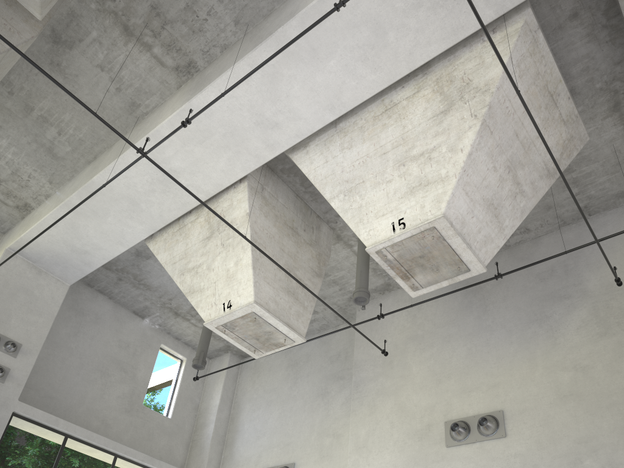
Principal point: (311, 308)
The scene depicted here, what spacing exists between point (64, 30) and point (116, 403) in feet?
25.5

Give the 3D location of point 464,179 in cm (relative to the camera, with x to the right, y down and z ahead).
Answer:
(180, -152, 633)

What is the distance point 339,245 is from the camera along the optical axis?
35.1 feet

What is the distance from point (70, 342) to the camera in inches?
467

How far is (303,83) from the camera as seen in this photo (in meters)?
7.10

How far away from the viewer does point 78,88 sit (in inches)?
328

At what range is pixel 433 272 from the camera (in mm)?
7039

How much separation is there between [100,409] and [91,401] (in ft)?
0.93

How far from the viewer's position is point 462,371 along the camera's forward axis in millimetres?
9522

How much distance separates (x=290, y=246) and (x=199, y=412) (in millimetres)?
6797

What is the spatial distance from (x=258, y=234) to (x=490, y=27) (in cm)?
421

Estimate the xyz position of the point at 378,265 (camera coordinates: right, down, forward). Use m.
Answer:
(1.37, -0.88, 11.08)

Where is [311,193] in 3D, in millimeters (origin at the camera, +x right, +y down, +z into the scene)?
(-5, -2072, 9647)

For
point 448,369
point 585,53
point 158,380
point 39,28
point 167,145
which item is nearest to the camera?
point 39,28

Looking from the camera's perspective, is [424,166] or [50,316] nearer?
[424,166]

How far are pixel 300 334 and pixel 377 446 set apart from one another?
2.94 m

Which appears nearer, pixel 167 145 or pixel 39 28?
pixel 39 28

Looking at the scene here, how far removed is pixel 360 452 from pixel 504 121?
6.28m

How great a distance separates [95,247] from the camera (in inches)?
405

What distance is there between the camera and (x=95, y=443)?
10758 mm

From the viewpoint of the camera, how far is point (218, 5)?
7119 millimetres

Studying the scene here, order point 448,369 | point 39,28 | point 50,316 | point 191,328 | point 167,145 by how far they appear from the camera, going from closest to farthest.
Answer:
point 39,28 → point 167,145 → point 448,369 → point 50,316 → point 191,328

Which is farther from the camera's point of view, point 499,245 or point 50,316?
point 50,316
